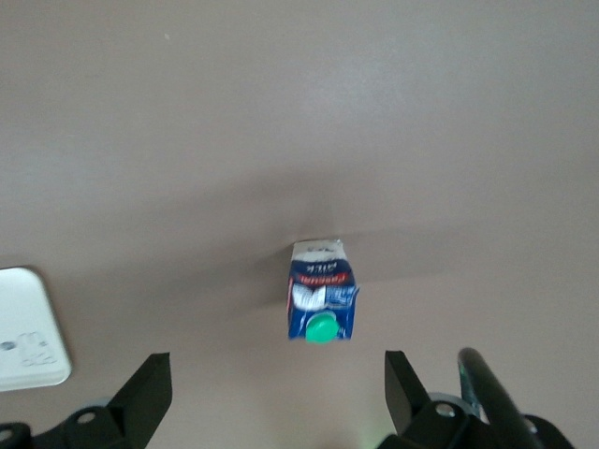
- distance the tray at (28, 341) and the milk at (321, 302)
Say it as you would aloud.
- Five hundred sixty-four millimetres
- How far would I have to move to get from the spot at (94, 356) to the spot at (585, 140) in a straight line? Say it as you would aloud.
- Eight hundred forty-nine millimetres
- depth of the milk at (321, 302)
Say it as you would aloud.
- Three hundred sixty-five millimetres
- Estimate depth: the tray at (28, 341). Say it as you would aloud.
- Six hundred seventeen millimetres
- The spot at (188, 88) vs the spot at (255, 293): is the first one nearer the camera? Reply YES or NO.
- YES
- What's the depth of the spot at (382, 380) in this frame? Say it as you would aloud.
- Six hundred twenty-one millimetres
